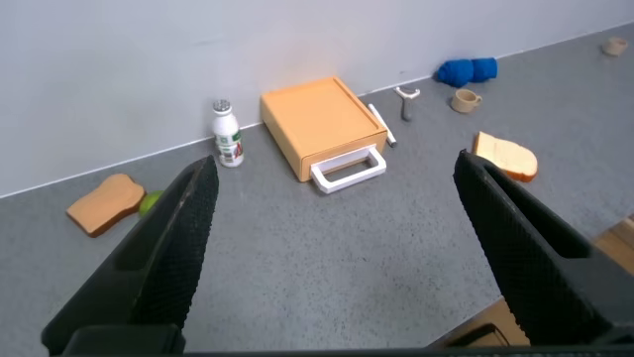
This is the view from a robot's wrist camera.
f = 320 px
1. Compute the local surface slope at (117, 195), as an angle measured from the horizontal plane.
1 deg
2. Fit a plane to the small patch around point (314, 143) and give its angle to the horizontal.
6 deg
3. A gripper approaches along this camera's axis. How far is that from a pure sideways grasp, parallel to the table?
50 deg
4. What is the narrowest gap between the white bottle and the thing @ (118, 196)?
15 cm
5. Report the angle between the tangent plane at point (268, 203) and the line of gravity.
90 deg
